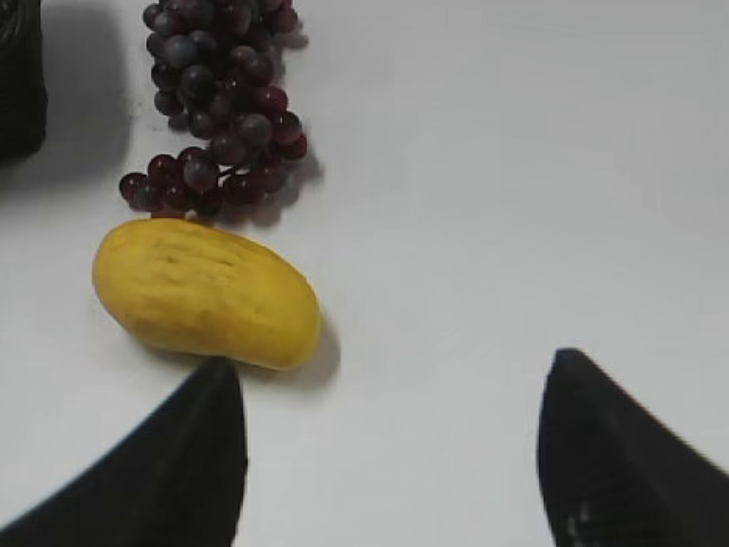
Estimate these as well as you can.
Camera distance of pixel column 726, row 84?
About 47.5 cm from the camera.

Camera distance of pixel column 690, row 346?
About 36.8 cm from the camera.

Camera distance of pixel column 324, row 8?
About 53.3 cm from the camera.

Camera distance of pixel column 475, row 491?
About 33.5 cm from the camera.

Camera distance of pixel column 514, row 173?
About 43.9 cm from the camera.

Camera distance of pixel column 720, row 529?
About 7.4 cm from the camera.

